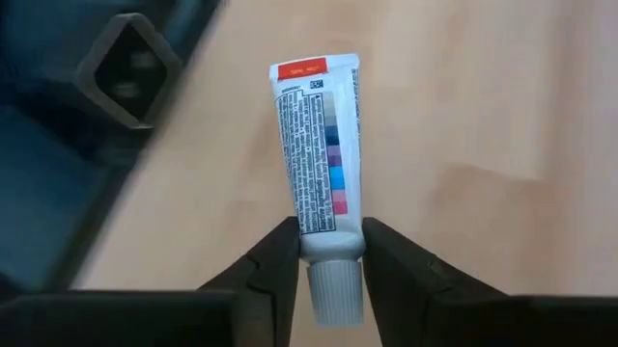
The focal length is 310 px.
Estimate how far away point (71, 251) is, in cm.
15.1
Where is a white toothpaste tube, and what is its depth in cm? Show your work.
Pixel: (314, 82)
Opposite edges: (313, 57), (322, 324)
Span in pixels = √((322 - 313)² + (324 - 57)²) = 267 px
True span ≈ 8.5 cm
Depth = focal length · true span / span in pixels = 310 · 8.5 / 267 = 9.9 cm
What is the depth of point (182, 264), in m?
0.14
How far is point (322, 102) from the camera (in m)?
0.10
